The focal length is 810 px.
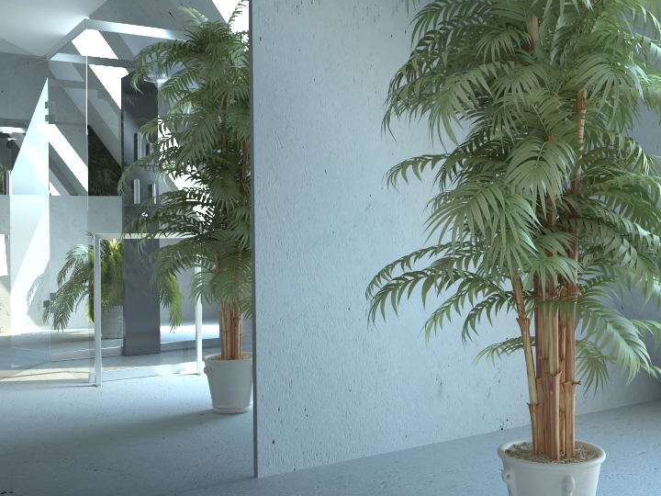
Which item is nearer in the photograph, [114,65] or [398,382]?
[114,65]

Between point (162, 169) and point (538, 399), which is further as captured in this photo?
point (162, 169)

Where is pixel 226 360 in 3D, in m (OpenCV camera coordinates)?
(-0.36, 0.39, 2.84)

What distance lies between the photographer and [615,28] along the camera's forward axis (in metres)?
2.06

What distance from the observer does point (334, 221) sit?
3035 mm

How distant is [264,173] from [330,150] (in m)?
0.29

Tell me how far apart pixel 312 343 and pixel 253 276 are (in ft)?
1.12

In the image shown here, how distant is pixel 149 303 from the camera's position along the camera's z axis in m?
2.70

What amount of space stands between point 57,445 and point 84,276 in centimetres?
52

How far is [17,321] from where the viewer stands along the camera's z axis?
8.21ft

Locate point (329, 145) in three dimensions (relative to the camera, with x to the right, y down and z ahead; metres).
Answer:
(0.00, -0.38, 3.02)

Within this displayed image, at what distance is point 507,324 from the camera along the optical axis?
3474mm

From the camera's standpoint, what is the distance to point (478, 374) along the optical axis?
340cm

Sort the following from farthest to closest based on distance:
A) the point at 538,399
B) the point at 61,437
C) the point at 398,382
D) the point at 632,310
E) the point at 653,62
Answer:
the point at 632,310 → the point at 398,382 → the point at 653,62 → the point at 61,437 → the point at 538,399

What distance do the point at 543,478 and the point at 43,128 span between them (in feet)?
5.80

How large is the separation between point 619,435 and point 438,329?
2.87ft

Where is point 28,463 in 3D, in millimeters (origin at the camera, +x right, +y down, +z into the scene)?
(-902, 644, 2526)

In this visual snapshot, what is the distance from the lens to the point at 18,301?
2504 mm

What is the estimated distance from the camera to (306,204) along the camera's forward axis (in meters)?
2.97

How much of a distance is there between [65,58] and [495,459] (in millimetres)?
2038

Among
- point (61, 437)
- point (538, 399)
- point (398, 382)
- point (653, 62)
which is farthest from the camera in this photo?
point (398, 382)

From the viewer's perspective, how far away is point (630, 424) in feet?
11.4

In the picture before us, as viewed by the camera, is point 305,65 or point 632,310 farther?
point 632,310
